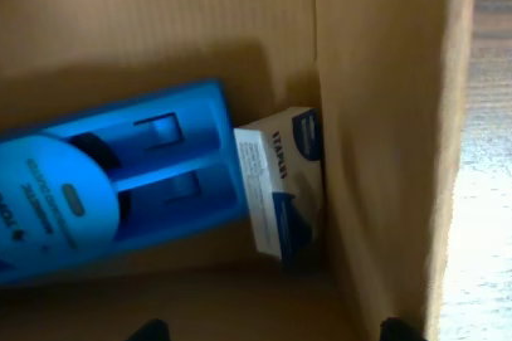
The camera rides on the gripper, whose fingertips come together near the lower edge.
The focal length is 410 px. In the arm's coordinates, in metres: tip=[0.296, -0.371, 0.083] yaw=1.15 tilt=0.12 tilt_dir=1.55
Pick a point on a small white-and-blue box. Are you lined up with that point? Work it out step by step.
Small white-and-blue box: at (282, 183)
Spot straight below the gripper: (257, 215)
Gap right in the image ≈ 0.009 m
Gap up in the image ≈ 0.014 m
Image right, in the arm's axes = (cos(yaw), sin(yaw)) = (cos(1.15), sin(1.15)) = (0.408, 0.913)
Image up, in the arm's axes = (-sin(yaw), cos(yaw)) = (-0.913, 0.408)
Move = gap right * image right + gap up * image up = 0.009 * (0.408, 0.913) + 0.014 * (-0.913, 0.408) = (-0.009, 0.014) m
Target = tip + move = (0.296, -0.371) + (-0.009, 0.014) = (0.287, -0.357) m
Length of the move = sqrt((-0.009)^2 + 0.014^2) = 0.017 m
Lined up (within 0.02 m)? 0.017 < 0.02, so yes
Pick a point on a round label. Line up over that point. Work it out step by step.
Round label: at (53, 194)
Spot straight below the gripper: (257, 215)
Gap right in the image ≈ -0.071 m
Gap up in the image ≈ 0.012 m
Image right, in the arm's axes = (cos(yaw), sin(yaw)) = (cos(1.15), sin(1.15)) = (0.408, 0.913)
Image up, in the arm's axes = (-sin(yaw), cos(yaw)) = (-0.913, 0.408)
Move = gap right * image right + gap up * image up = -0.071 * (0.408, 0.913) + 0.012 * (-0.913, 0.408) = (-0.040, -0.060) m
Target = tip + move = (0.296, -0.371) + (-0.040, -0.060) = (0.256, -0.431) m
Length of the move = sqrt((-0.040)^2 + (-0.060)^2) = 0.072 m
Lined up before moving (within 0.02 m)? 0.072 >= 0.02, so no
